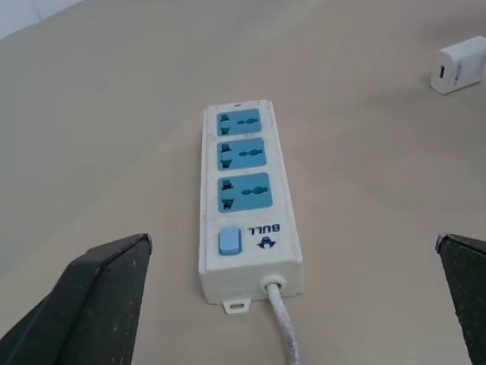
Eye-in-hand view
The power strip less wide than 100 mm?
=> Yes.
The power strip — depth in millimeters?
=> Around 247 mm.
